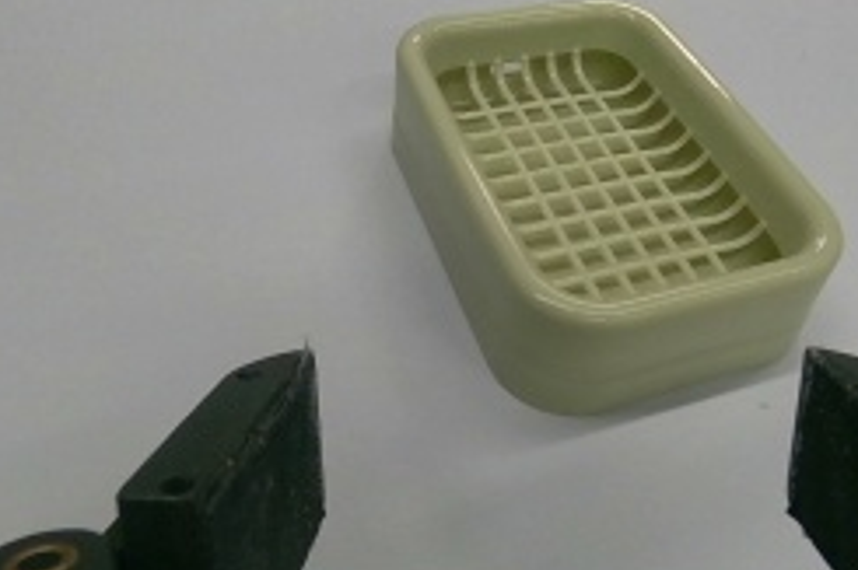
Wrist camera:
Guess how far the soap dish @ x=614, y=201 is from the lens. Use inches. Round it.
8 inches
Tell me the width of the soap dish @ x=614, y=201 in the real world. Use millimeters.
89 millimeters
